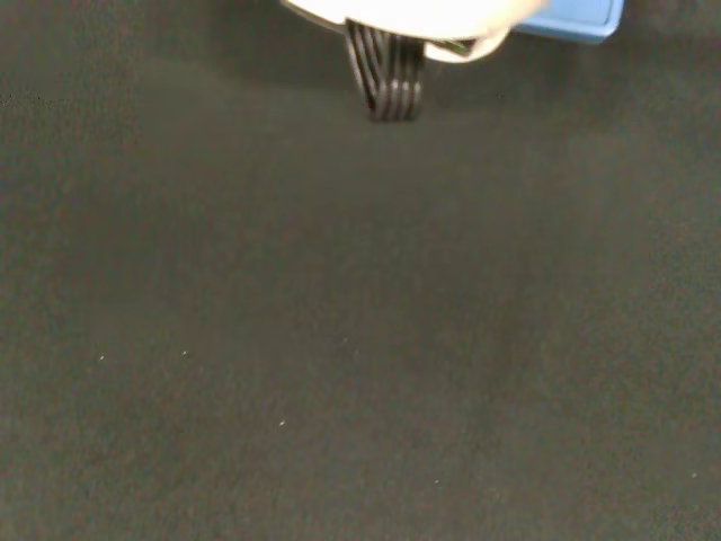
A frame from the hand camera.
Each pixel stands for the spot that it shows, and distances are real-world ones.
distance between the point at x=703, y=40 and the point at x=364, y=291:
0.169 m
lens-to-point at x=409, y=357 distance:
0.254 m
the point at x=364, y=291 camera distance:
0.259 m
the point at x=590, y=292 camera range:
0.259 m
